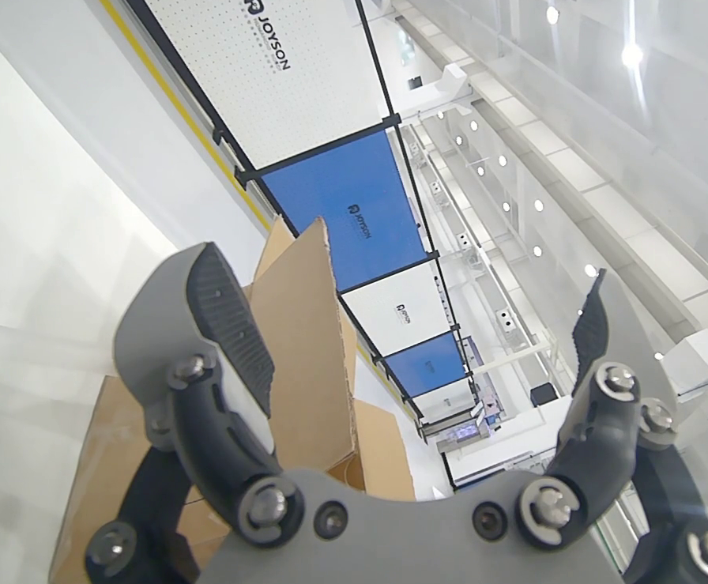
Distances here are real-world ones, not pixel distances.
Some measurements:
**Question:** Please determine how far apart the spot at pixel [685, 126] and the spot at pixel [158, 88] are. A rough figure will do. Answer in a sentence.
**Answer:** The straight-line distance between the spot at pixel [685, 126] and the spot at pixel [158, 88] is 543 cm.

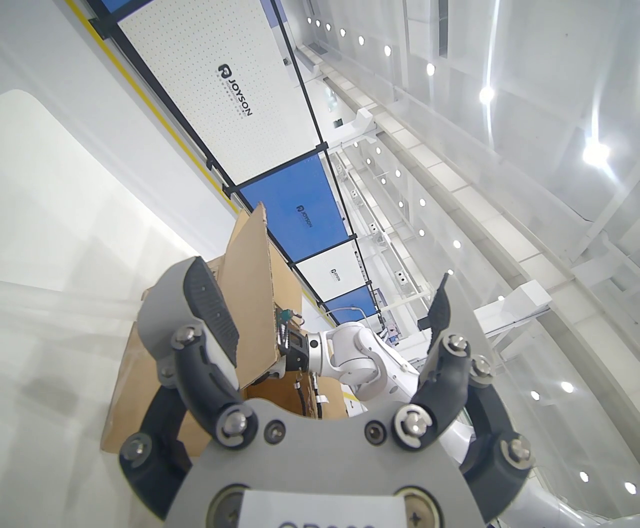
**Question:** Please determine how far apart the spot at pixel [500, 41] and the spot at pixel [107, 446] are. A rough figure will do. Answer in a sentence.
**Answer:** The straight-line distance between the spot at pixel [500, 41] and the spot at pixel [107, 446] is 603 cm.

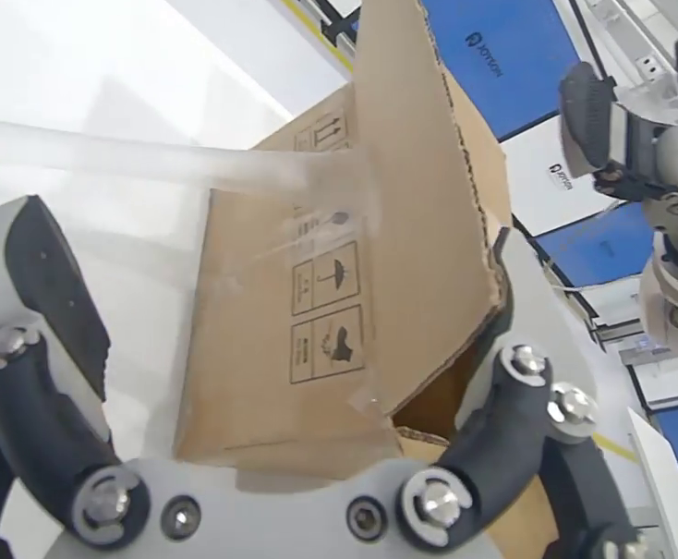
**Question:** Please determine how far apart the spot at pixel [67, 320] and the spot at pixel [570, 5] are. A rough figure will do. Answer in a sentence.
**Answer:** The straight-line distance between the spot at pixel [67, 320] and the spot at pixel [570, 5] is 304 cm.

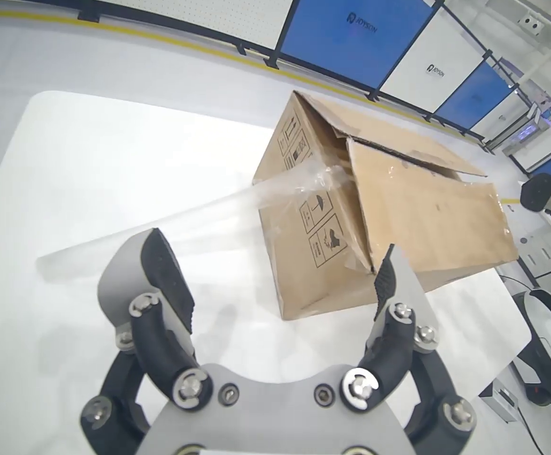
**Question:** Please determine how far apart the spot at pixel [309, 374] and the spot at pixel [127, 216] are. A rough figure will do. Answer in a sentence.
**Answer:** The straight-line distance between the spot at pixel [309, 374] and the spot at pixel [127, 216] is 30 cm.

